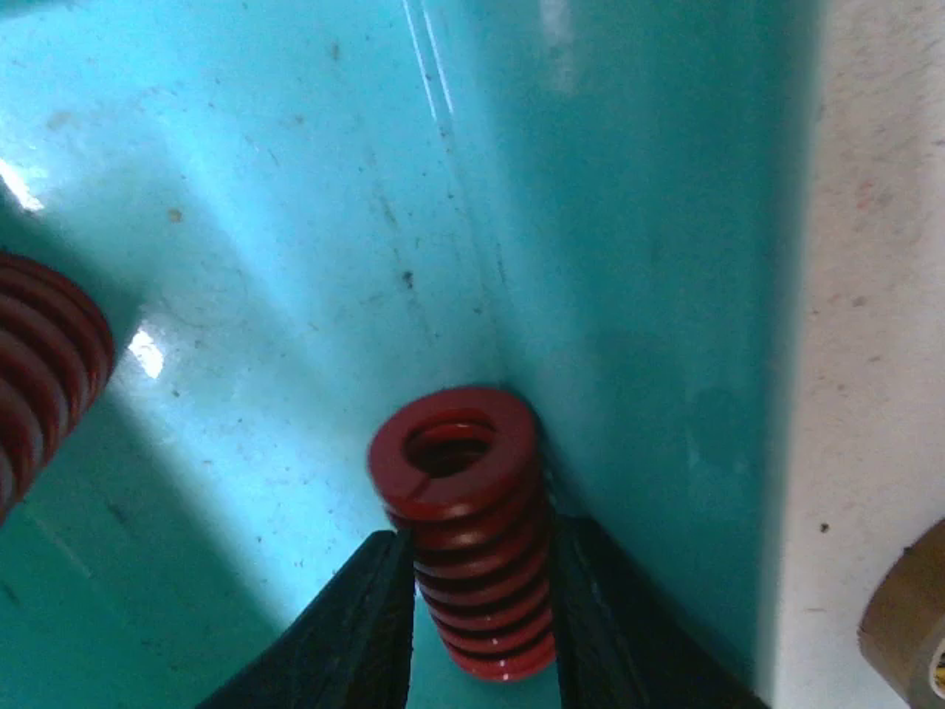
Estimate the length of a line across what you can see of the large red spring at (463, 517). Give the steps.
Physical size ≈ 5.3 cm
Endpoints: (443, 392), (489, 679)
Size in pixels = √((489 − 443)² + (679 − 392)²) = 291 px
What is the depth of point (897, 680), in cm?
19.5
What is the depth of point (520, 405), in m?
0.105
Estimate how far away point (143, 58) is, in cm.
7.6
